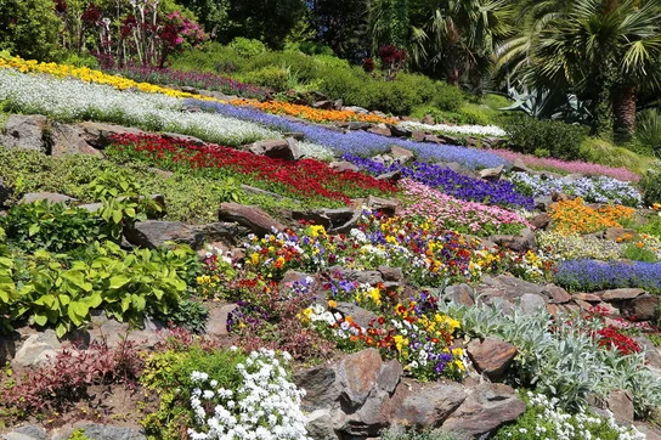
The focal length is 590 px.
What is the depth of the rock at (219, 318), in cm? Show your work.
Endpoints: (221, 305), (221, 336)
Actual size ≈ 26.4 cm
Apparent size = 336 − 305 = 31 px
Depth = focal length × actual size ÷ apparent size = 590 × 26.4 ÷ 31 = 502.5 cm
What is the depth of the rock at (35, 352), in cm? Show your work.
Endpoints: (10, 364), (57, 337)
Actual size ≈ 36.0 cm
Apparent size = √((57 − 10)² + (364 − 337)²) = 54 px
Depth = focal length × actual size ÷ apparent size = 590 × 36.0 ÷ 54 = 393.3 cm
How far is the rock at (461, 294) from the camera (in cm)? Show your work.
Endpoints: (443, 295), (474, 295)
Actual size ≈ 34.1 cm
Apparent size = 474 − 443 = 31 px
Depth = focal length × actual size ÷ apparent size = 590 × 34.1 ÷ 31 = 649.0 cm
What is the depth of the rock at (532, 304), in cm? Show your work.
Endpoints: (518, 302), (546, 303)
Actual size ≈ 31.8 cm
Apparent size = √((546 − 518)² + (303 − 302)²) = 28 px
Depth = focal length × actual size ÷ apparent size = 590 × 31.8 ÷ 28 = 670.1 cm
